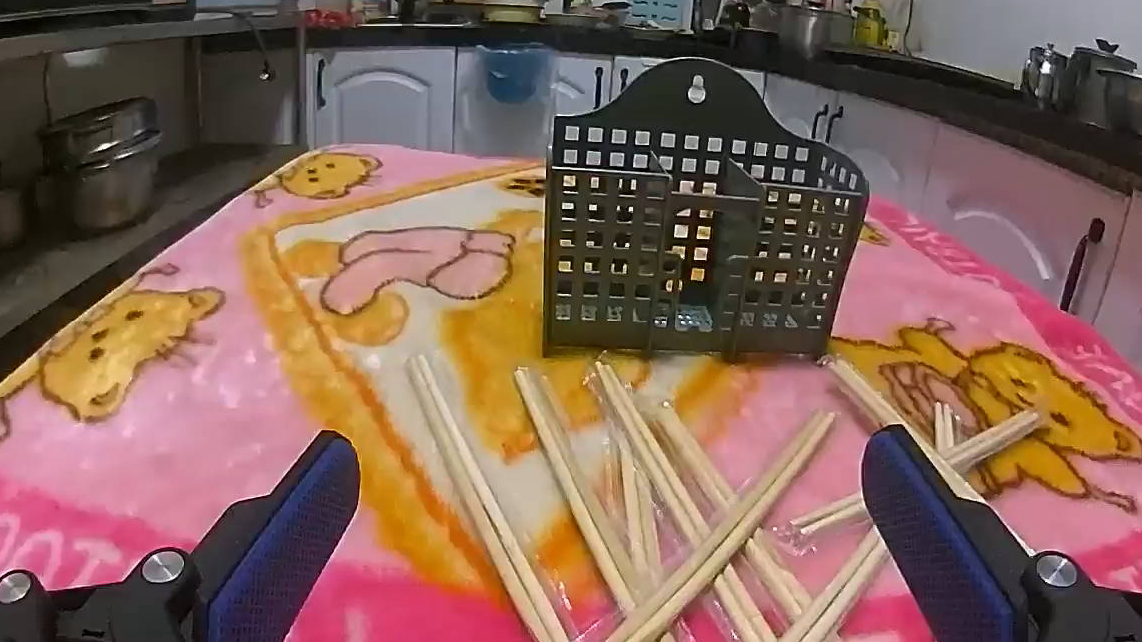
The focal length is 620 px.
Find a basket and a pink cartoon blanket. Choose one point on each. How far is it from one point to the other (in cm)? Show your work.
Basket: at (698, 227), depth ≈ 34.5 cm
Pink cartoon blanket: at (265, 352), depth ≈ 31.0 cm
Difference in the image plane ≈ 25.6 cm
Depth difference = 34.5 − 31.0 = 3.5 cm
Straight-line distance = √(difference in the image plane² + depth difference²) = √(25.6² + 3.5²) = 25.8 cm
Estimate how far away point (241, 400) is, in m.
0.27
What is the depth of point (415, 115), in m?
1.55
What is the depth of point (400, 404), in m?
0.28
